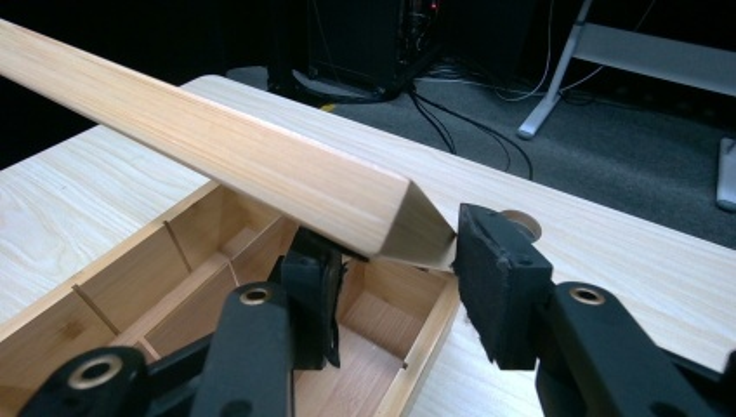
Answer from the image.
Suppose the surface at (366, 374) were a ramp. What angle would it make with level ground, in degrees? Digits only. 1
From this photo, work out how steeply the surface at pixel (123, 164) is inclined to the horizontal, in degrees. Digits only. 0
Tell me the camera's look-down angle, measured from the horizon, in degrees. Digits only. 44
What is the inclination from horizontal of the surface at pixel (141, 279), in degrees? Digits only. 90
